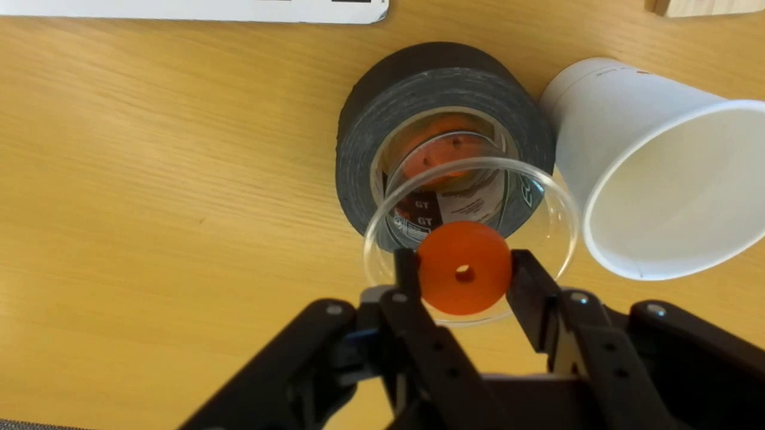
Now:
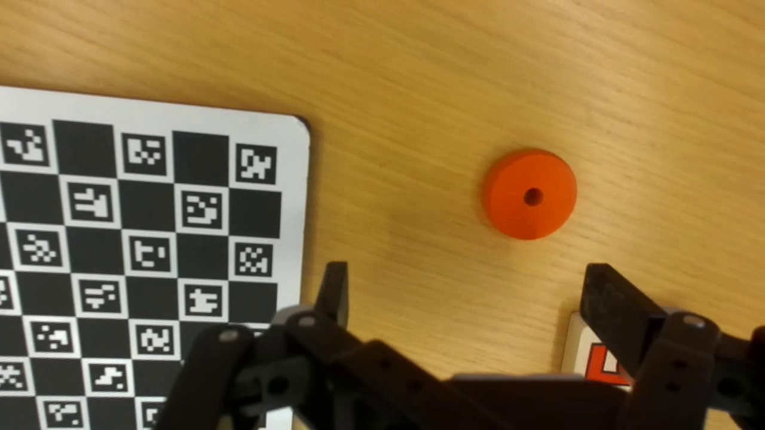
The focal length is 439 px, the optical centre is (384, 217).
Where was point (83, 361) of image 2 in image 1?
out of view
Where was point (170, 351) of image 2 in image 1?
out of view
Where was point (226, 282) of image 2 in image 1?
out of view
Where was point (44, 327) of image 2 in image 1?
out of view
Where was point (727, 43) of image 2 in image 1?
out of view
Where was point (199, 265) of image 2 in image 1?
out of view
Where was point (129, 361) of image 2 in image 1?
out of view
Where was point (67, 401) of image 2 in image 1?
out of view
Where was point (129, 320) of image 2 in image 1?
out of view
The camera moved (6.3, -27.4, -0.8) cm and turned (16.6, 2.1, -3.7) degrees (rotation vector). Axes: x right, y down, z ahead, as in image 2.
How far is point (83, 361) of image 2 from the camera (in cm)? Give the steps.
In image 1: out of view, so can't triangulate
Depth ≈ 18.6 cm
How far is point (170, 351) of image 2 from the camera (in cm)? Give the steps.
In image 1: out of view, so can't triangulate
Depth ≈ 18.9 cm
